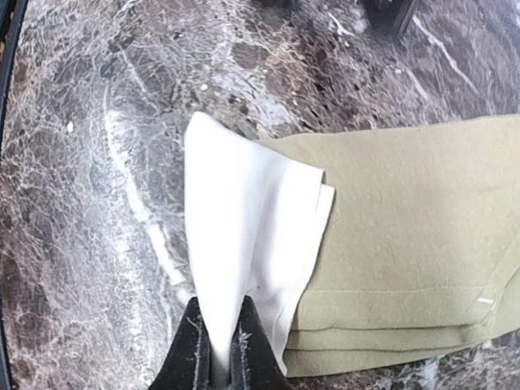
What's the lateral misalignment of the olive cloth seen at (423, 275) relative to the jaws? Roughly is fine.
8 cm to the right, roughly.
how far do the fingers have to go forward to get to the olive cloth seen at (423, 275)
Roughly is fine.
Something like 1 cm.
